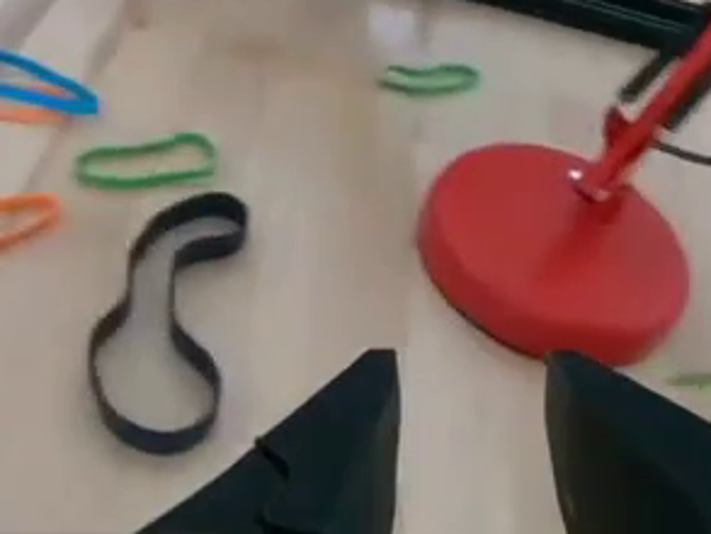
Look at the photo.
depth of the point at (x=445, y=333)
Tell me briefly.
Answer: Close to 14.6 inches.
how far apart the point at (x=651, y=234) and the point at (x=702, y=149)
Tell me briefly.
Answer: Around 6.5 inches, point to point.
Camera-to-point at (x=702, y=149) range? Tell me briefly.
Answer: 21.3 inches from the camera.
